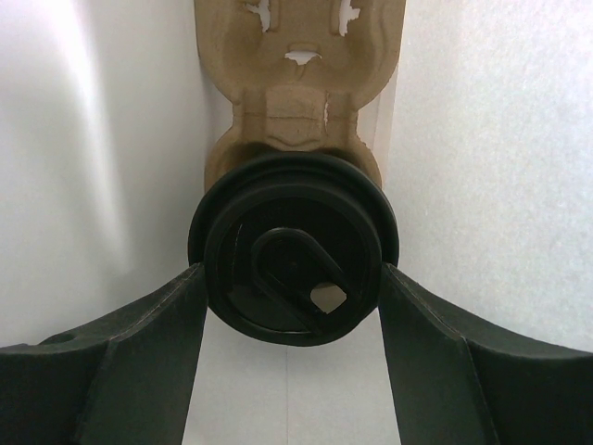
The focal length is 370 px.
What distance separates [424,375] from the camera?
0.308 feet

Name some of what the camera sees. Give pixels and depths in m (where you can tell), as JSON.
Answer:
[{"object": "brown pulp carrier", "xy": [301, 83]}, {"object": "coffee cup", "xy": [295, 248], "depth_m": 0.141}]

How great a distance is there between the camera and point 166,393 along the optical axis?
3.89 inches

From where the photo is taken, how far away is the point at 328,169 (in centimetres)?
13.9

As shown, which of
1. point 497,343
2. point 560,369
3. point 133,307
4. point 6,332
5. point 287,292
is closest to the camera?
point 560,369

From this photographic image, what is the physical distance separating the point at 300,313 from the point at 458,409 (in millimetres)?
77

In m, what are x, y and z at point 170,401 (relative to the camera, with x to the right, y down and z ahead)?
(-0.036, 0.050, 0.102)

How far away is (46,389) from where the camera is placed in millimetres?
53

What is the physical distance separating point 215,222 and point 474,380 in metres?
0.099

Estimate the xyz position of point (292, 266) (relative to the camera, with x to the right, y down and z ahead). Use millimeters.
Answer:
(-2, 16, 144)

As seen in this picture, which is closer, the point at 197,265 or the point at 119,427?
the point at 119,427

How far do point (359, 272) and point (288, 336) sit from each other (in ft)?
0.135

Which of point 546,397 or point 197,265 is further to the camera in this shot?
point 197,265

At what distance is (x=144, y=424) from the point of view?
8.5cm

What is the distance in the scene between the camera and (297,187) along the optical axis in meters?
0.134

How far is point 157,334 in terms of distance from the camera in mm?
92

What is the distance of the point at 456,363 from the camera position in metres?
0.075

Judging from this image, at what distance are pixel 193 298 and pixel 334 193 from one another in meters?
0.062
